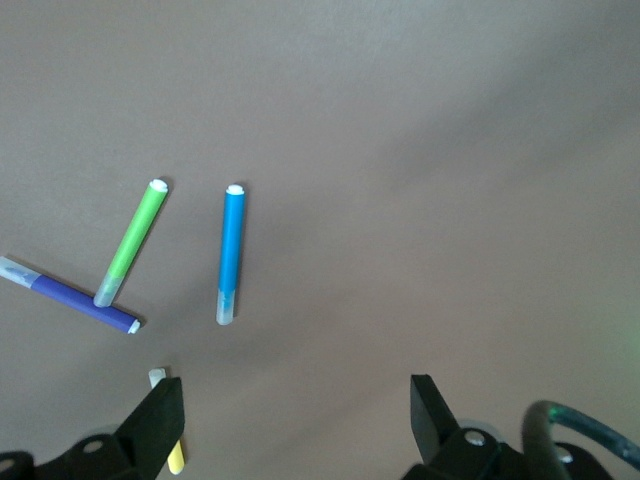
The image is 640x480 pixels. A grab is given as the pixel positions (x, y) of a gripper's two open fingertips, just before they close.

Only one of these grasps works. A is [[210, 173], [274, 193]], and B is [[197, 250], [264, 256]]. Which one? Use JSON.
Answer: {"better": "B", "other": "slips"}

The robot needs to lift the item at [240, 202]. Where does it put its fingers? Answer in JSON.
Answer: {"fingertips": [[210, 254], [251, 259]]}

